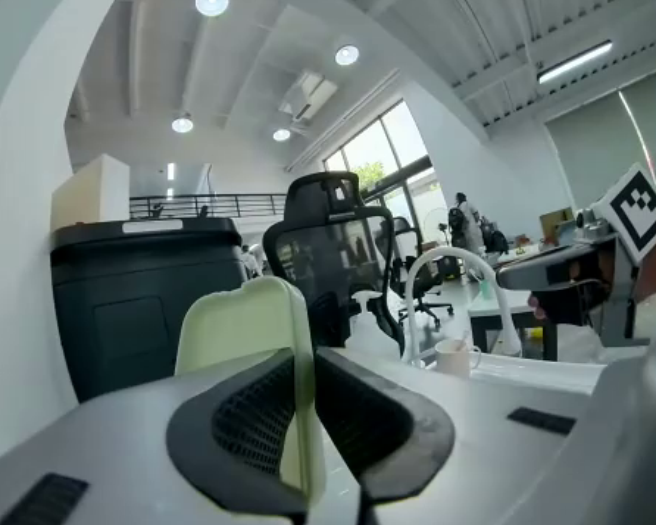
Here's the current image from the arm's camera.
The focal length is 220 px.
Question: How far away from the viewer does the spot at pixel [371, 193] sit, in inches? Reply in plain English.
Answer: The spot at pixel [371, 193] sits 250.8 inches from the camera.

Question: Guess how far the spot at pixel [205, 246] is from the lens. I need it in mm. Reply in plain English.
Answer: The camera is separated from the spot at pixel [205, 246] by 531 millimeters.

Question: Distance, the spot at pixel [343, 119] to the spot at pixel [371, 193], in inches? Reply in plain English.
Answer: The real-world distance between the spot at pixel [343, 119] and the spot at pixel [371, 193] is approximately 92.5 inches.

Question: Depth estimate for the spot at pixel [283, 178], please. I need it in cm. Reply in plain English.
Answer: The camera sees the spot at pixel [283, 178] at a depth of 751.7 centimeters.

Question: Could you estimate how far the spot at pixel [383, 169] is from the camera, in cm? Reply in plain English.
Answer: The spot at pixel [383, 169] is at a depth of 593.6 centimeters.

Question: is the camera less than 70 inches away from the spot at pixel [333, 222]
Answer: yep

